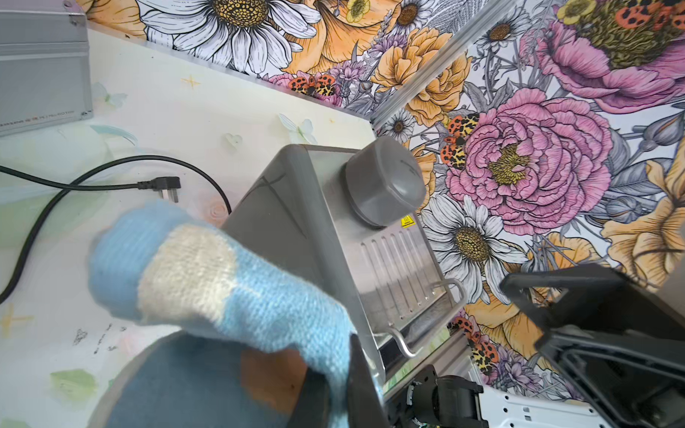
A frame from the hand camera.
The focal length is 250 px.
**Question:** What's the camera depth reading for the spot at (130, 194) (millimetres)?
**Answer:** approximately 362 millimeters

**Question:** I need to know which is nearer the camera, the spot at (599, 376) or the spot at (261, 25).
**Answer:** the spot at (599, 376)

**Question:** Distance, the spot at (130, 194) to the spot at (53, 29) (millimetres)?
**Answer:** approximately 188 millimeters

**Question:** Distance of the spot at (100, 10) from the lens (millimetres)?
**Answer:** approximately 430 millimeters

**Question:** distance from camera to the spot at (365, 276) (millimetres)?
**Answer:** approximately 215 millimeters

**Question:** Find the distance between the spot at (53, 29) and the camera. Report lengths in millimetres.
**Answer:** approximately 251 millimeters

